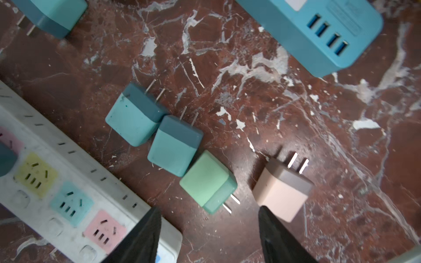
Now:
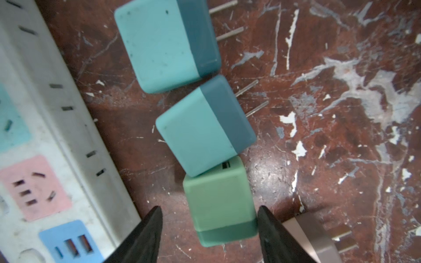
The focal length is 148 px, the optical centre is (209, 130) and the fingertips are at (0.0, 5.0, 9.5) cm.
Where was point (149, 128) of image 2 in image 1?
[150, 165]
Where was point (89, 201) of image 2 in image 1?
[134, 222]
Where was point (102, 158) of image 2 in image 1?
[132, 197]
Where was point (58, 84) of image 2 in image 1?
[94, 169]
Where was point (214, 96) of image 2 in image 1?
[167, 127]
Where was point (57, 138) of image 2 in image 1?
[105, 195]
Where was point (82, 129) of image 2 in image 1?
[115, 186]
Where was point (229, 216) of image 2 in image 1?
[214, 185]
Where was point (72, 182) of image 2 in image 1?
[121, 215]
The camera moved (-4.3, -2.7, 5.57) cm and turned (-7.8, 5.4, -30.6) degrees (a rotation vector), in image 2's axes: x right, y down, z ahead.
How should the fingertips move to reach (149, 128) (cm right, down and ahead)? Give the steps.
Same point in image 1: (150, 165)
Lens distortion: small, but non-square pixels can throw off triangulation
Depth by eye ≈ 10.8 cm
Right of the camera = (x - centre x) · depth / focal length = (149 - 209) · 10.8 / 148 = -4.4 cm
Down from the camera = (y - centre y) · depth / focal length = (128 - 130) · 10.8 / 148 = -0.1 cm
Offset = (right, down, depth) - fingertips = (-4.4, -0.1, 10.8) - (0.0, 5.0, 9.5) = (-4.4, -5.1, 1.3) cm
Between the fingers? no
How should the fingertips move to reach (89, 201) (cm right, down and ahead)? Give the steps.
Same point in image 1: (134, 222)
Lens distortion: small
Corrected for the turn = (134, 222) rotated by (7.8, -5.4, 30.6) degrees = (88, 148)
Parallax in y = 148 - 201 = -53 px
Pixels from centre = 148 - 130 = 18 px
Depth = (focal length · move down - pixels from centre · move ahead) / parallax = (148 · (-2.7) - 18 · 5.57) / (-53) = (-399.6 - 100.26) / (-53) = -499.86 / (-53) = 9.4 cm
Right of the camera ≈ -7.7 cm
Down from the camera ≈ 4.3 cm
Offset = (right, down, depth) - fingertips = (-7.7, 4.3, 9.4) - (0.0, 5.0, 9.5) = (-7.7, -0.7, -0.1) cm
Between the fingers? no
